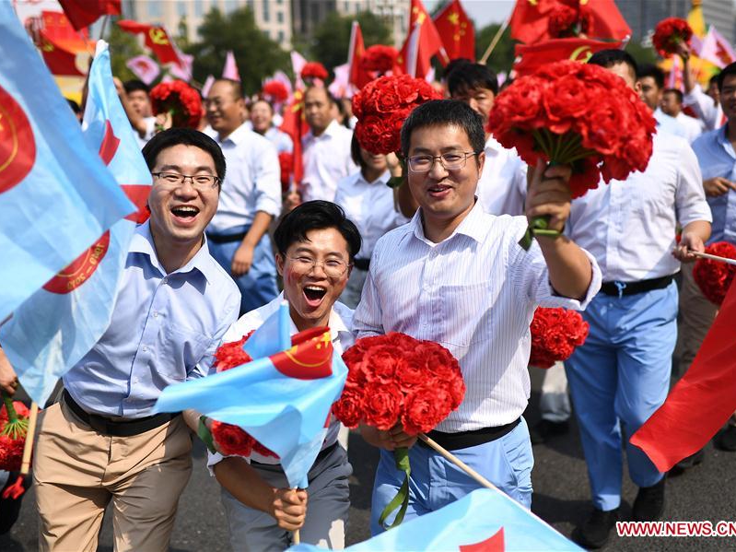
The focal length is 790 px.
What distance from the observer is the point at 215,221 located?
257 inches

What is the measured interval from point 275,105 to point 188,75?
611cm

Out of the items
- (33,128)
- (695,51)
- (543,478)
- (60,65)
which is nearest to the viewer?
(33,128)

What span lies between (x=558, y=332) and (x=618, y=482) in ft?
4.44

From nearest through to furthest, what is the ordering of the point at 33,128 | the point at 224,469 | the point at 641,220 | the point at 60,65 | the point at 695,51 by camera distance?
1. the point at 33,128
2. the point at 224,469
3. the point at 641,220
4. the point at 60,65
5. the point at 695,51

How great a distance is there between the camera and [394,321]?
295 centimetres

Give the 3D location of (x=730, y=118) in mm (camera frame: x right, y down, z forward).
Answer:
(2619, -1137, 5736)

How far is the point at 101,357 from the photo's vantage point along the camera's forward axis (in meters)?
3.12

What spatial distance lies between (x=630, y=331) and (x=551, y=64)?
2486mm

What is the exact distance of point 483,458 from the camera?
2822mm

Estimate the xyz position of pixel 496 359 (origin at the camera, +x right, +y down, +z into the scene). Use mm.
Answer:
(464, 302, 2841)

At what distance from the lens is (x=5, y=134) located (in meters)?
2.38

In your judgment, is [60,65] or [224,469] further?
[60,65]

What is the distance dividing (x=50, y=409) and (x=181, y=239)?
95 centimetres

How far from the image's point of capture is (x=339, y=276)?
2.99 meters

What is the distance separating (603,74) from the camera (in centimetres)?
219

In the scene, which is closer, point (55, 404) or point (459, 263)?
point (459, 263)

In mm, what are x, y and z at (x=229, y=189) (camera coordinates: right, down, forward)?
(-1143, -716, 6476)

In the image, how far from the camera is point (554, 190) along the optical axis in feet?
7.22

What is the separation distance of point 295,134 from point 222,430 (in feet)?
23.3

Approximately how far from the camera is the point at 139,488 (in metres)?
3.18

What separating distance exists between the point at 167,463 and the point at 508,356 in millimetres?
1484

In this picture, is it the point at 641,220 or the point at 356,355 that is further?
the point at 641,220
